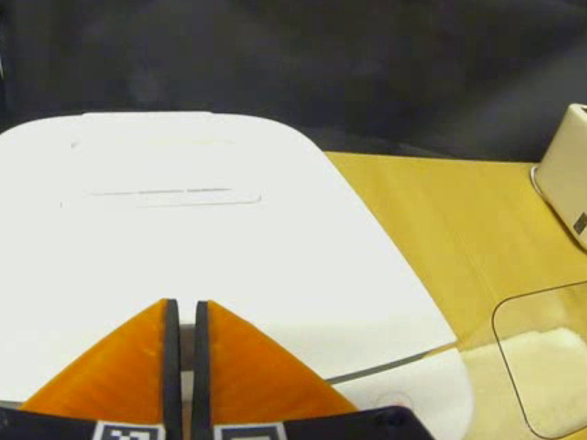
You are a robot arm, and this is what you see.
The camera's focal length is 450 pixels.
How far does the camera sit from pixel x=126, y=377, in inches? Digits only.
4.1
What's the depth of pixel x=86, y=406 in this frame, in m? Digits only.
0.090
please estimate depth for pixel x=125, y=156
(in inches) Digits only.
9.9
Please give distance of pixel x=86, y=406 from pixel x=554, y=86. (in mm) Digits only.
842
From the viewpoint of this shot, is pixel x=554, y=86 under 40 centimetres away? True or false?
false
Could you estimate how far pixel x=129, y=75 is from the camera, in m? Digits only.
0.617
